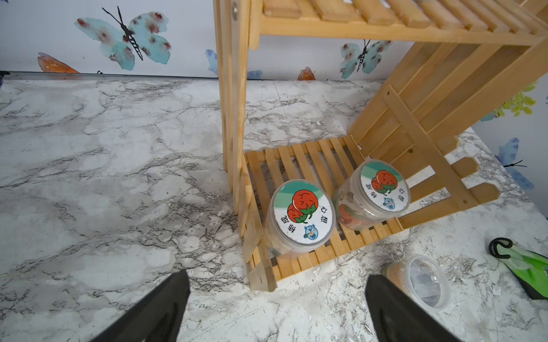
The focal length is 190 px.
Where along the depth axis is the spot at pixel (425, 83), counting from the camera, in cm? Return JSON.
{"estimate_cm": 27.8}

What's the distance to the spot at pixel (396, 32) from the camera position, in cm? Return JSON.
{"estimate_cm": 11.7}

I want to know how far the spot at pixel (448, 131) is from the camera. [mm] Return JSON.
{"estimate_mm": 278}

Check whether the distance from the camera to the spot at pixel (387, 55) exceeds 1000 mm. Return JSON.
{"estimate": false}

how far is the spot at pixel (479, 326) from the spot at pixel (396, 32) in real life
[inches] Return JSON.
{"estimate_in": 18.3}

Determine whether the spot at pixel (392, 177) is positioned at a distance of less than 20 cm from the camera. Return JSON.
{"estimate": false}

